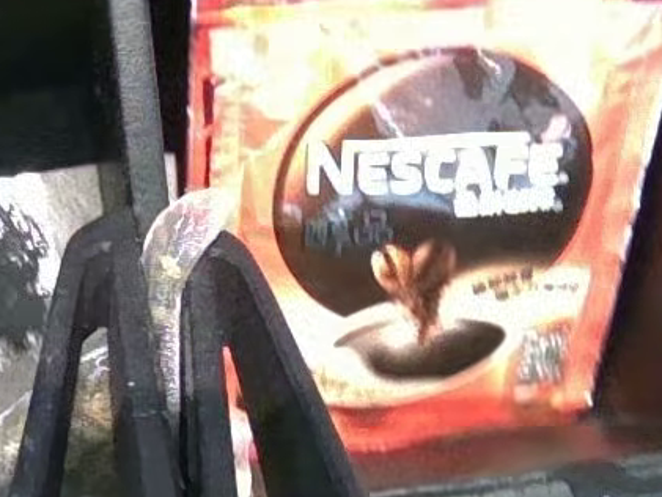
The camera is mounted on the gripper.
Question: depth of the red coffee packets near <430, 227>
A) 0.304 metres
B) 0.609 metres
C) 0.152 metres
D) 0.076 metres
Answer: C

Question: Looking at this photo, what's the depth of the surface at <497, 320>?
A) 0.092 metres
B) 0.158 metres
Answer: B

Question: Could you work out the distance between the surface at <442, 477> and the red coffee packets near <430, 227>?
A) 0.035 metres
B) 0.131 metres
C) 0.067 metres
D) 0.254 metres
Answer: A

Question: Is the surface at <342, 170> at less than 0.1 metres from the camera?
A) No
B) Yes
Answer: A

Question: What distance separates the surface at <442, 477> from the camera?
A) 0.141 metres
B) 0.305 metres
C) 1.414 metres
D) 0.656 metres
Answer: A

Question: Give me the range from the camera to the surface at <279, 147>.
A) 0.058 metres
B) 0.144 metres
C) 0.091 metres
D) 0.228 metres
Answer: B

